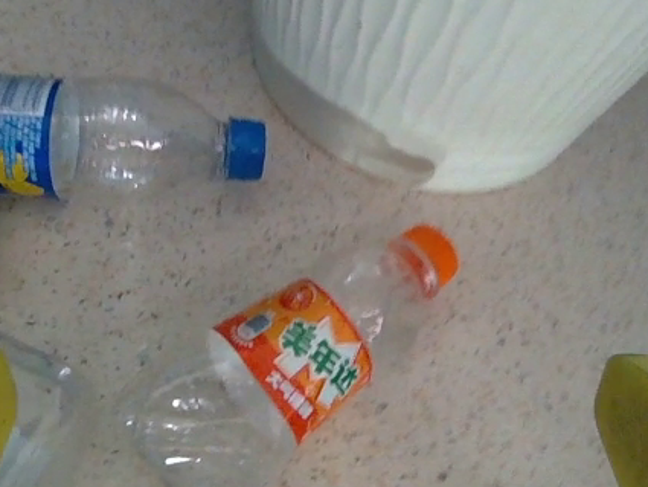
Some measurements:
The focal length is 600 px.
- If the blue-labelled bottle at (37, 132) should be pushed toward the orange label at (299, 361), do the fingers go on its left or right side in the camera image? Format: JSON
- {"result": "left"}
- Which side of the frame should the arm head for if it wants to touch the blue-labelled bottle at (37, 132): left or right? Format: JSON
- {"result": "left"}
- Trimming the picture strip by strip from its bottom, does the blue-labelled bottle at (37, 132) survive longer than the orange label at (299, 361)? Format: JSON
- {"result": "yes"}
